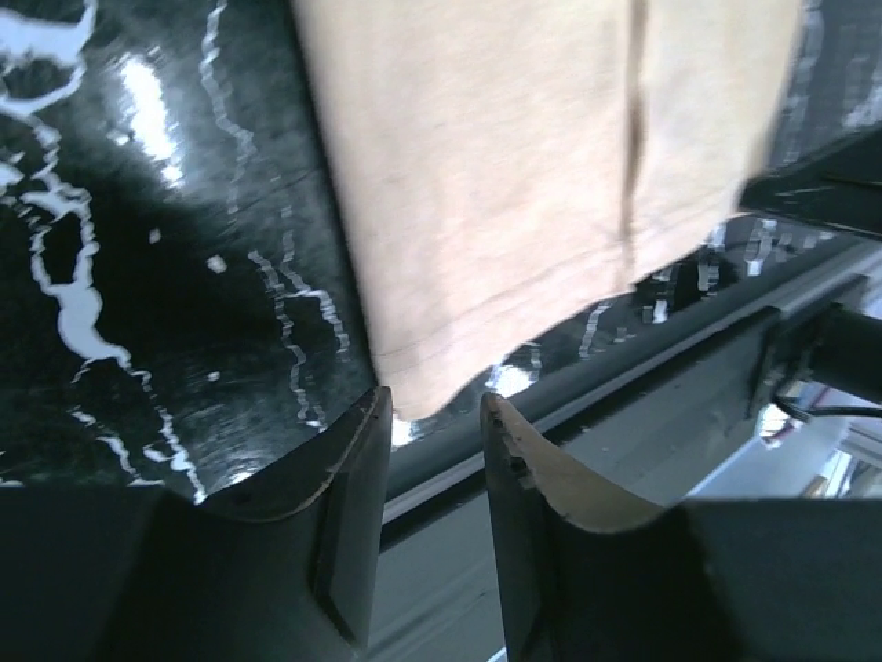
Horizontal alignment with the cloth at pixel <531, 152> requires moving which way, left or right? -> Right.
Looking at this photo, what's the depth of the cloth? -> About 6.9 inches.
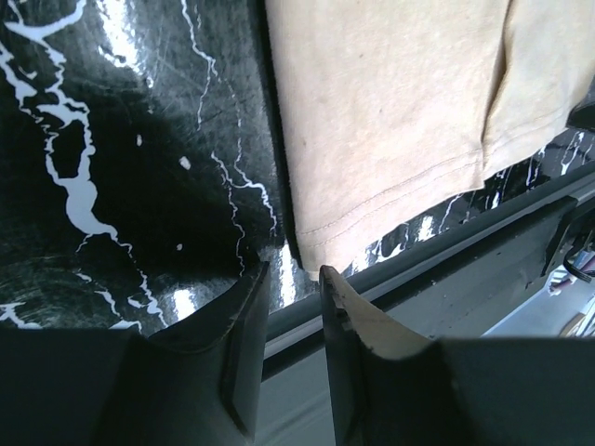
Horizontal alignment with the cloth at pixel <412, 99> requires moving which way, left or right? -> Right.
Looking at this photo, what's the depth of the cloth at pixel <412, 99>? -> About 5.9 inches.
